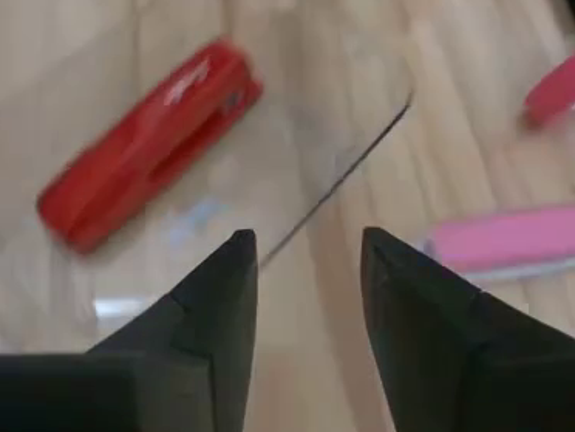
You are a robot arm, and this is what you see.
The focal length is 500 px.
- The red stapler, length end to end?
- 0.162 meters.
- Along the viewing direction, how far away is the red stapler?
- 0.317 meters.
